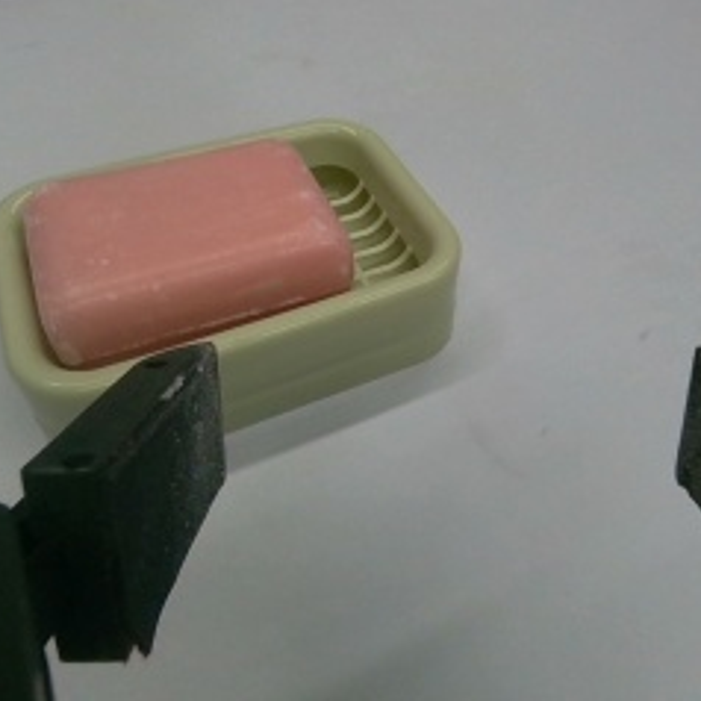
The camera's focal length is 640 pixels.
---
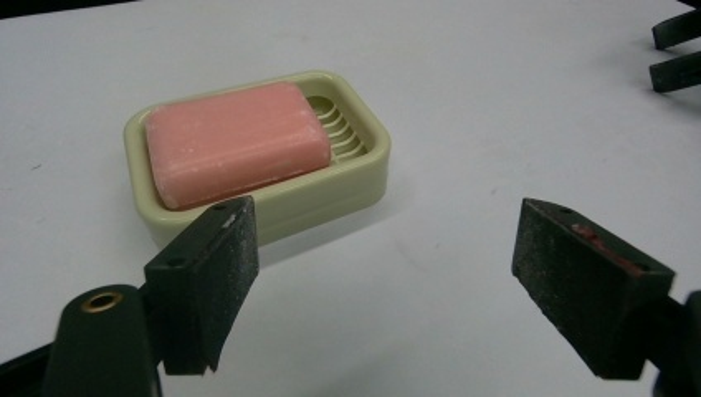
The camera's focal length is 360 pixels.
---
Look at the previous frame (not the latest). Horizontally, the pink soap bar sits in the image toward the left.
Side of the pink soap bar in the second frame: left.
